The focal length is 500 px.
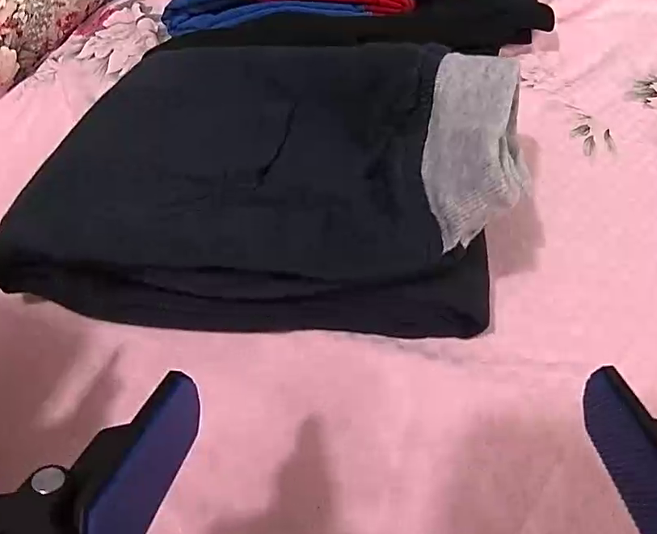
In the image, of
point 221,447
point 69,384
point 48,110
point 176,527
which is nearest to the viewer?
point 176,527

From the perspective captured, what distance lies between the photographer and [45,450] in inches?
6.77

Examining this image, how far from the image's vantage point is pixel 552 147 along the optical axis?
0.27 meters

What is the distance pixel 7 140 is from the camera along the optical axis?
367 millimetres

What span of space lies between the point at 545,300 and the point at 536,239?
0.04 m

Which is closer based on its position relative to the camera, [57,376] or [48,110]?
[57,376]

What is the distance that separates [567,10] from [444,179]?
0.33 metres

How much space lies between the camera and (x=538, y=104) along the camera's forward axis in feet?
0.96

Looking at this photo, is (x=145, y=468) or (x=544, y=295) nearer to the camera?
(x=145, y=468)

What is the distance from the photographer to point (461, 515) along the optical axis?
144 millimetres

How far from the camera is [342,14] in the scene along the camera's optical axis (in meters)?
0.34

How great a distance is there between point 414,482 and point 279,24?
0.33 meters

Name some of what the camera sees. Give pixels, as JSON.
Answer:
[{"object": "grey band", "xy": [476, 147]}]

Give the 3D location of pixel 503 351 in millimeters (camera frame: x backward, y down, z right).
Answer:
(-186, 34, 68)

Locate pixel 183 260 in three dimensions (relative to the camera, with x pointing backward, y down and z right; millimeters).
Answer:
(-187, -2, -56)

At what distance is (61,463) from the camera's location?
0.17 m

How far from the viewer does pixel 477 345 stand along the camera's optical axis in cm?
19.0

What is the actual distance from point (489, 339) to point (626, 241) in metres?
0.10
